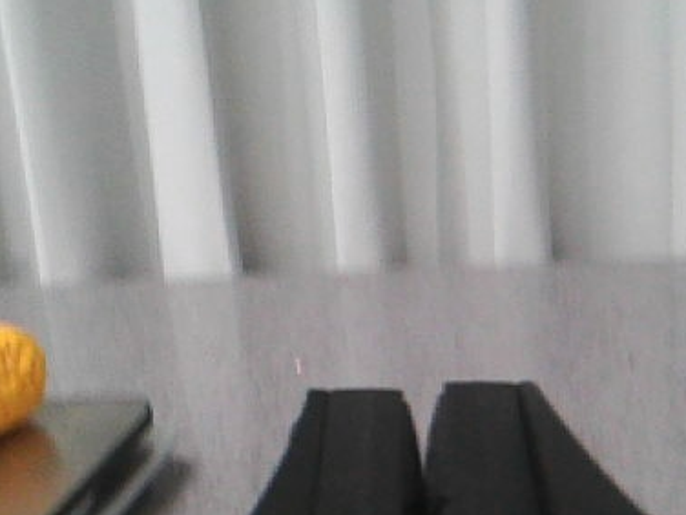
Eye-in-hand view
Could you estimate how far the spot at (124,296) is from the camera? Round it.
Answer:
~29 inches.
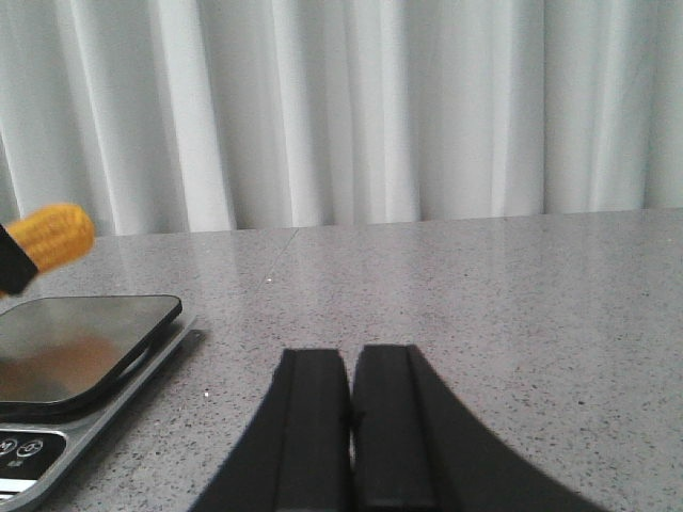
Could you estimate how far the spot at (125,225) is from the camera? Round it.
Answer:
~30 inches.
